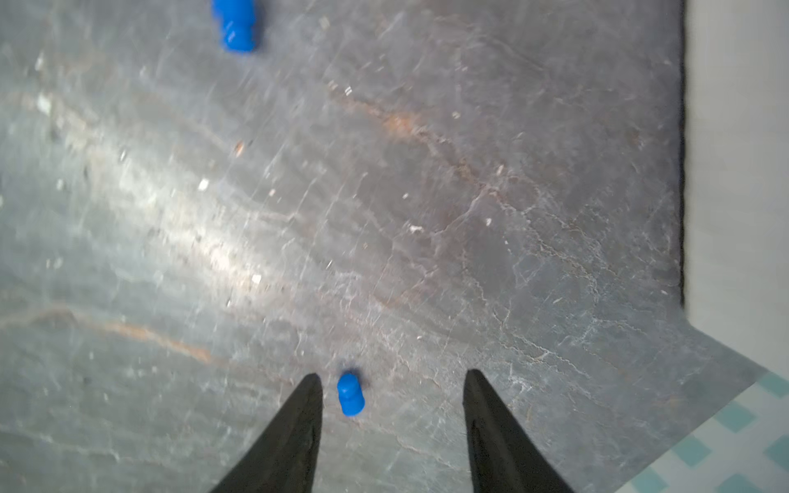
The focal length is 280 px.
Side offset from my fingertips to the blue stopper at 349,389 in centimetres? Answer in a sentence.
=> My estimate is 2.6 cm to the left.
Work out how far the blue stopper at 349,389 is from the camera's viewpoint. Report lengths in centimetres. Tell me briefly.
=> 17.8 cm.
